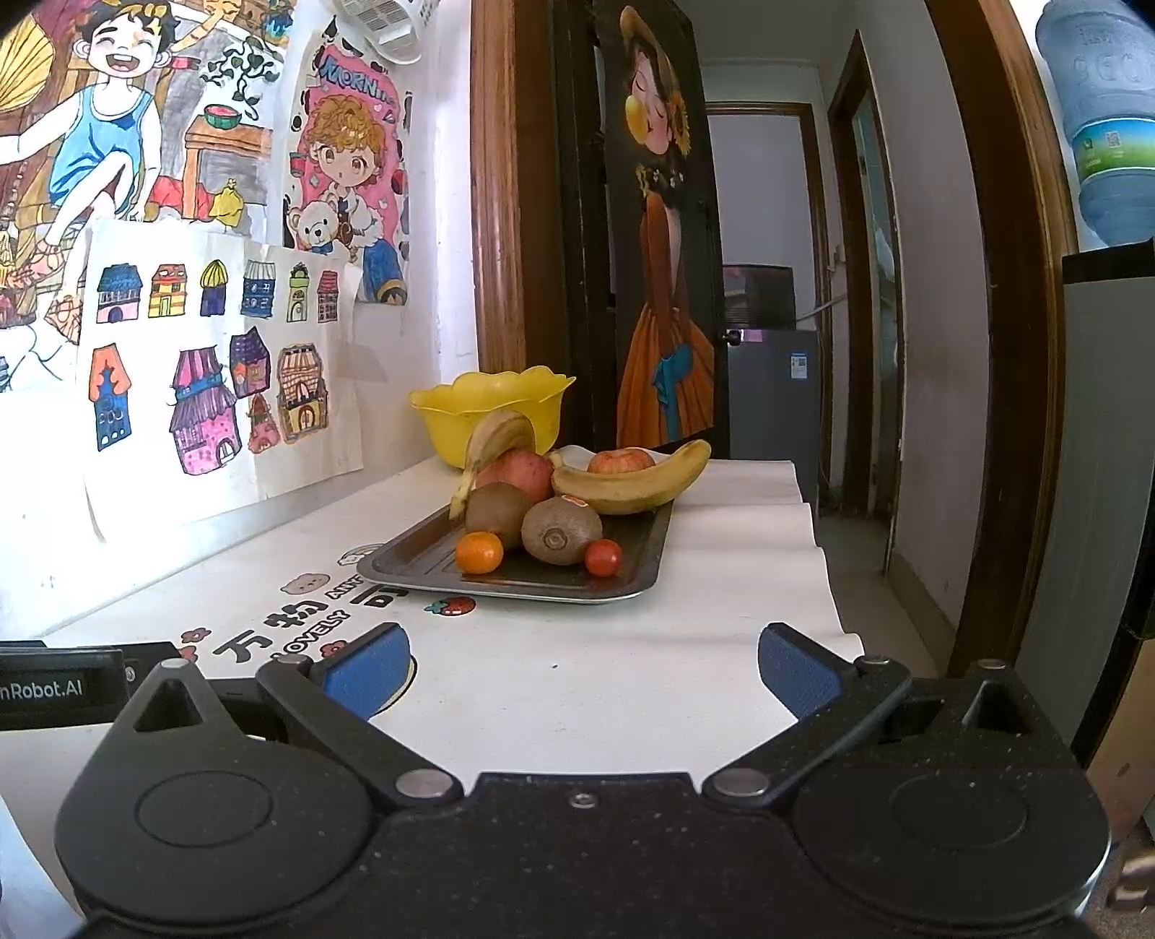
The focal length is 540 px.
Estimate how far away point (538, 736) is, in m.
0.206
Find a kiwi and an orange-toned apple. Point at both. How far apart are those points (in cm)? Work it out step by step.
Kiwi: pixel (563, 526), depth ~ 36.6 cm
Orange-toned apple: pixel (611, 461), depth ~ 47.8 cm
Difference across the image ~ 6.5 cm
Depth difference = 47.8 - 36.6 = 11.2 cm
Straight-line distance = sqrt(difference across the image**2 + depth difference**2) = sqrt(6.5**2 + 11.2**2) = 12.9 cm
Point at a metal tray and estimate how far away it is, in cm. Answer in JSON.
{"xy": [419, 559], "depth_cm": 40.0}
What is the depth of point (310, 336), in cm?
52.8
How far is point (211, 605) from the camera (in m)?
0.311
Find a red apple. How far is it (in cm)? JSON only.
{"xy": [527, 471], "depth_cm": 45.7}
